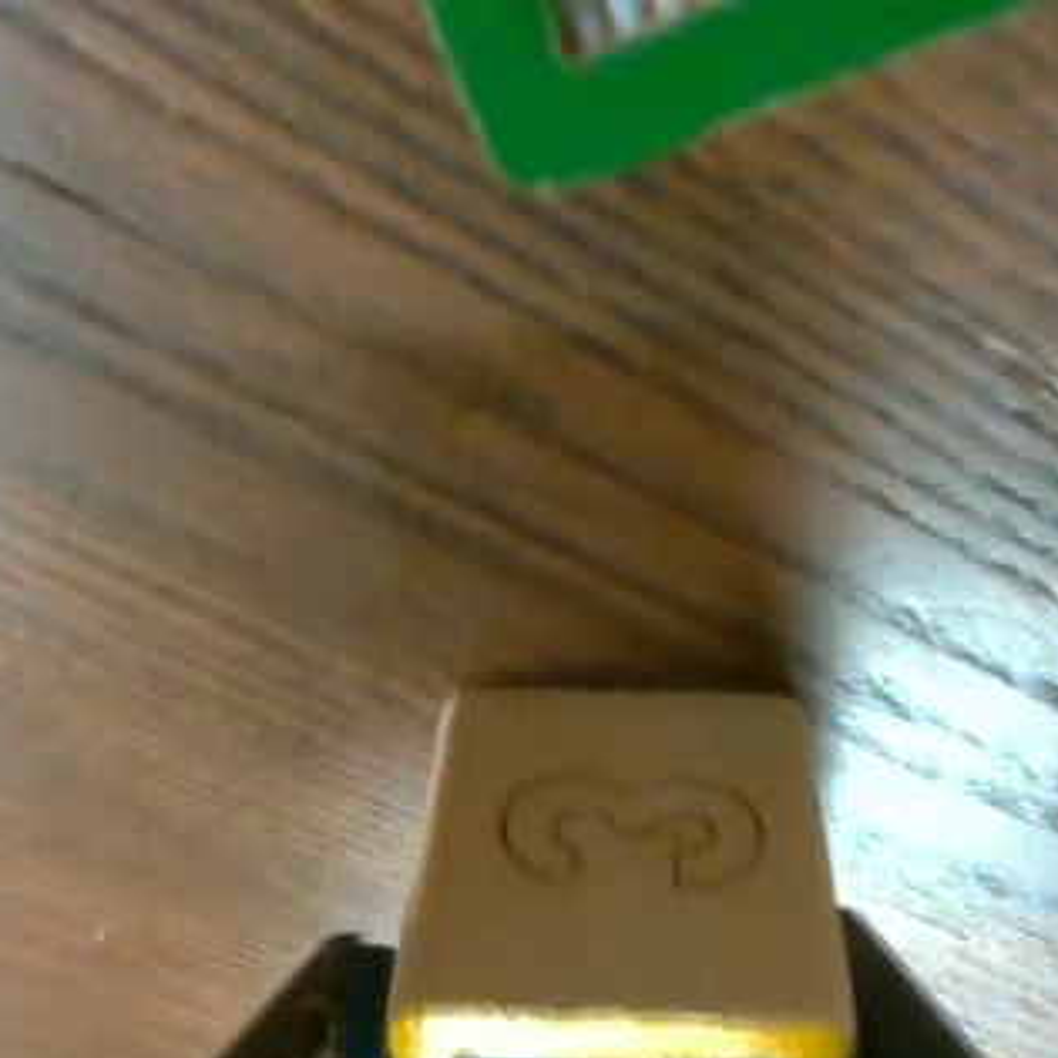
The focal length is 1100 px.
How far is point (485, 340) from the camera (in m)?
0.07
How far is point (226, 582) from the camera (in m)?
0.09
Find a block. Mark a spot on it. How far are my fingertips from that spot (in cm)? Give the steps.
Where the fingertips would meet: pixel (553, 994), depth ≈ 9.5 cm
Block: pixel (623, 985), depth ≈ 6.9 cm
Ahead = object depth − fingertip depth = 6.9 − 9.5 = -2.6 cm
Right of the fingertips ≈ 0.5 cm
Down from the fingertips ≈ -1.0 cm
Distance = √(ahead² + right² + down²) = √((-2.6)² + 0.5² + (-1.0)²) = 2.8 cm
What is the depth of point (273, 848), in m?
0.11
